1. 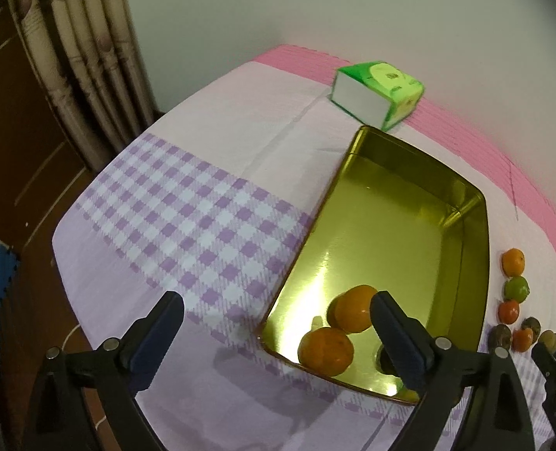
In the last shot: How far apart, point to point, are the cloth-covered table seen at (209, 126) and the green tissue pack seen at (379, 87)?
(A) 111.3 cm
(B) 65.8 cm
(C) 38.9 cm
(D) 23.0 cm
D
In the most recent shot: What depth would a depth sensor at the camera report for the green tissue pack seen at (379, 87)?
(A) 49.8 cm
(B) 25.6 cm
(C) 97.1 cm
B
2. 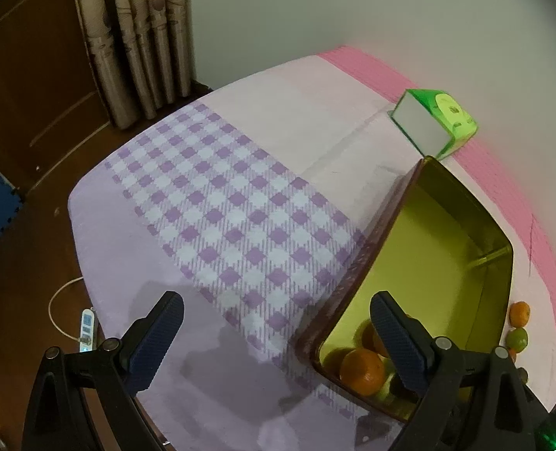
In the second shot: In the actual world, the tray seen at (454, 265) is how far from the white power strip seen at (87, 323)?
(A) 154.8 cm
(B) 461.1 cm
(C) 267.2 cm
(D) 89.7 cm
D
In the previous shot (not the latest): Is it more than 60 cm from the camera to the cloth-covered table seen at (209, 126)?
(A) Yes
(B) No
B
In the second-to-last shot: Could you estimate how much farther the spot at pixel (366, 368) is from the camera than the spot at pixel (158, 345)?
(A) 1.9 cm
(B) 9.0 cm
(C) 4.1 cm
B
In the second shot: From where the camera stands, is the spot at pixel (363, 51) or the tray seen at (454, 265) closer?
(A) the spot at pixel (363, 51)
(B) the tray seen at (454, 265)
B
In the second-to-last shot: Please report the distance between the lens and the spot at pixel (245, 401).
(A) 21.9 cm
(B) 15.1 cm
B
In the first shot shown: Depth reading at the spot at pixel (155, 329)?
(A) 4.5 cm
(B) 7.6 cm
B
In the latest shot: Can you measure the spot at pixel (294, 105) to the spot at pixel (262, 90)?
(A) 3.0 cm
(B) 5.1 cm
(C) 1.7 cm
B
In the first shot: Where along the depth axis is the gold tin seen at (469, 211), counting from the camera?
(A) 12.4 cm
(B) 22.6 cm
B
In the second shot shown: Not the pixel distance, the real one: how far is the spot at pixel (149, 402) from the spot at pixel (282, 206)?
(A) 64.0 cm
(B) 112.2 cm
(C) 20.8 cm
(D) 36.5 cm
C
